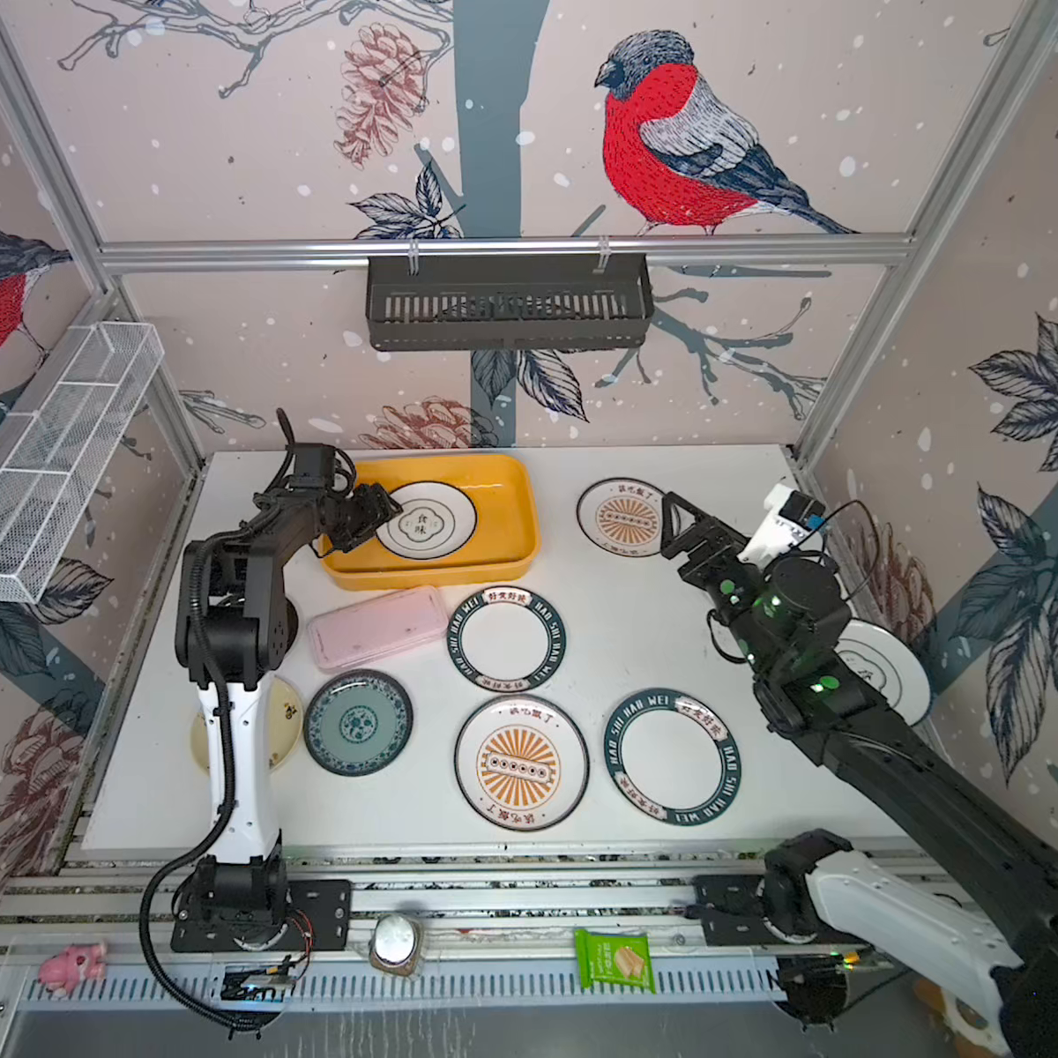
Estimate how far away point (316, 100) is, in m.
0.823
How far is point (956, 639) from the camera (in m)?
0.884
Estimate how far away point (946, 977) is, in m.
0.504
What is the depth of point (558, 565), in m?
1.066
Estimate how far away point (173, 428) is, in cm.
118.2
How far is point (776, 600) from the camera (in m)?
0.566
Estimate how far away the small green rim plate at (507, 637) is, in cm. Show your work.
Edges: (447, 637), (567, 637)
Actual size ~ 18.1 cm
Size in the image = 567 - 447 = 120 px
Focal length ~ 640 px
Depth = focal length * actual size / size in the image = 640 * 18.1 / 120 = 96.5 cm
